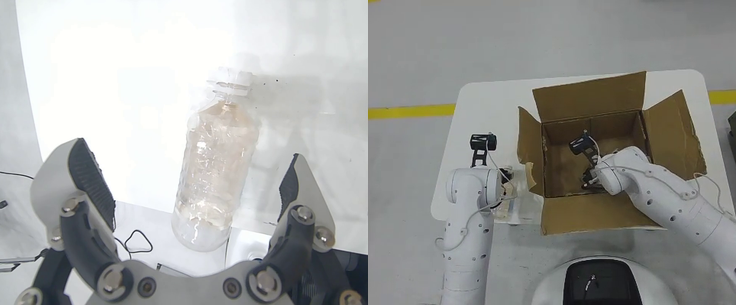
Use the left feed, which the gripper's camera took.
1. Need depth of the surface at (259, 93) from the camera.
7.7 inches.
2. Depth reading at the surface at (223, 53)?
7.6 inches.
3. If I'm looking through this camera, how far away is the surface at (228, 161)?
7.1 inches.
